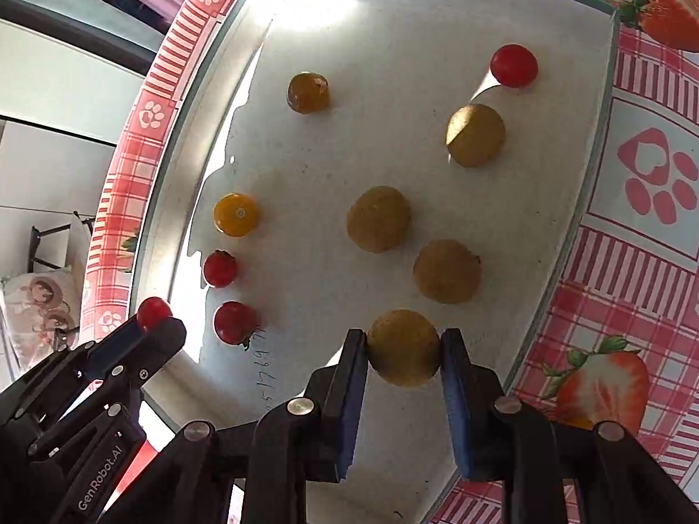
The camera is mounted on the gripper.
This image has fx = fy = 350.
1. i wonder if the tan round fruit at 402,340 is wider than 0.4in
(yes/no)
Yes
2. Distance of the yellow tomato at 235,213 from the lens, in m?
Around 0.162m
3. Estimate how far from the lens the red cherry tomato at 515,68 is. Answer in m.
Around 0.131m
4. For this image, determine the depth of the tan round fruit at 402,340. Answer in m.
Around 0.107m
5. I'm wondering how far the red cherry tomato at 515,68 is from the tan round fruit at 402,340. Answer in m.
Around 0.121m
